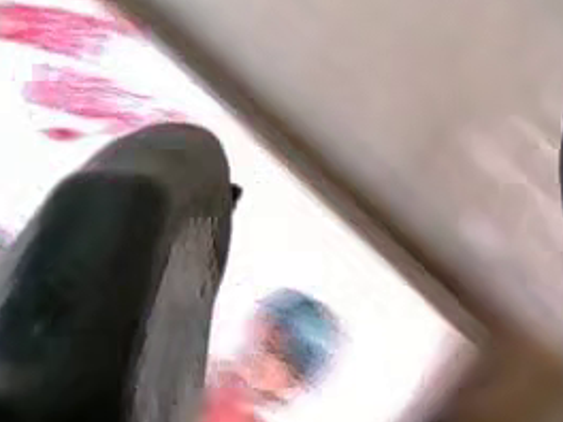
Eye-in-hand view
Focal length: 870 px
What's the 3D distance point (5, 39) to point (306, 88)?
roughly 9.4 centimeters
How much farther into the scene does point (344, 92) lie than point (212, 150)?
roughly 8.0 centimeters
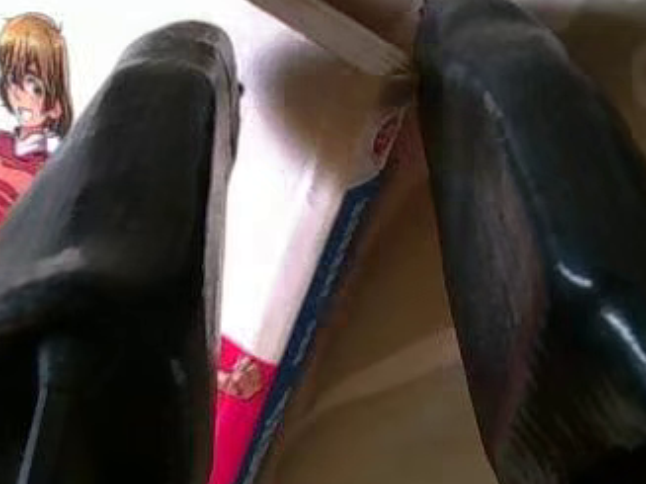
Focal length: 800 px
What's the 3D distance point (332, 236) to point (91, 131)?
roughly 5.0 centimeters
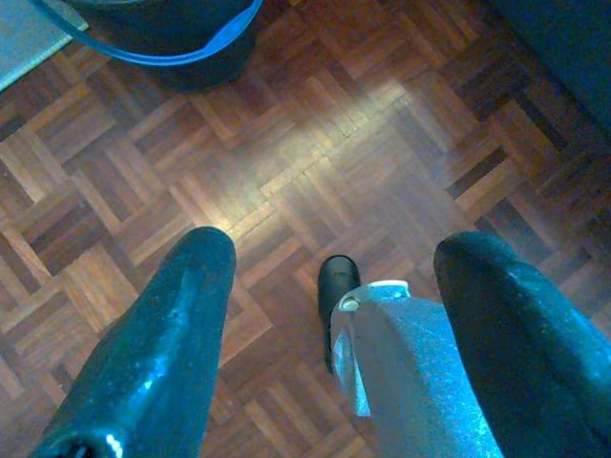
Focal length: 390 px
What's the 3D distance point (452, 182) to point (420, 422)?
roughly 58.1 centimeters
